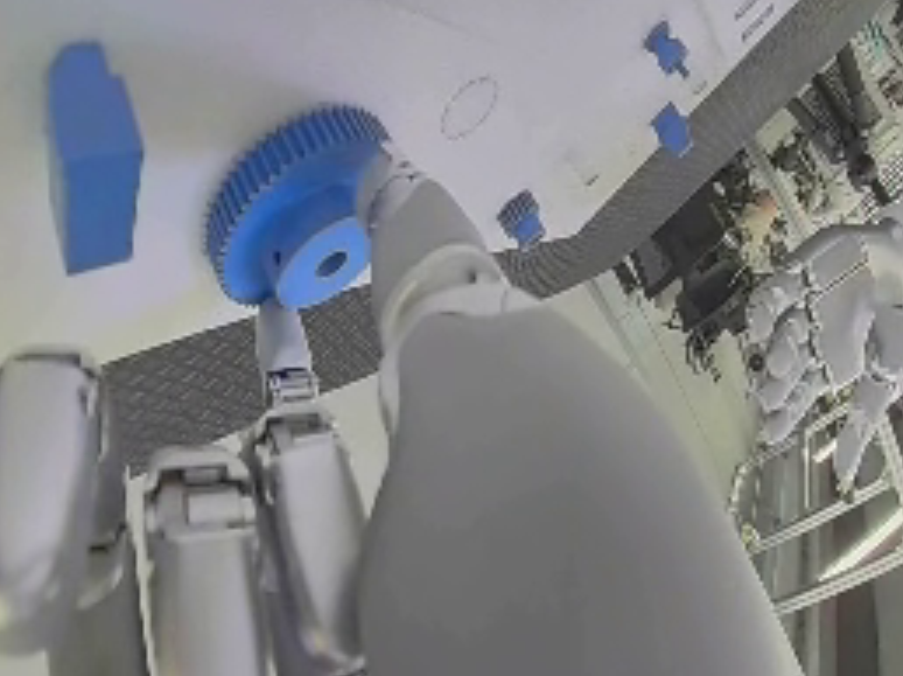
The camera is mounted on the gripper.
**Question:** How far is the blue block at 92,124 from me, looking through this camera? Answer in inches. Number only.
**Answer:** 2.2

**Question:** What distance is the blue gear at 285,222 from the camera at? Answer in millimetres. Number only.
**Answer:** 121

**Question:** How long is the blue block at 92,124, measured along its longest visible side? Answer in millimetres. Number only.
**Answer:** 31

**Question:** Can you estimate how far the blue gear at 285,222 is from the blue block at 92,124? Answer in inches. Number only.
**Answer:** 2.6

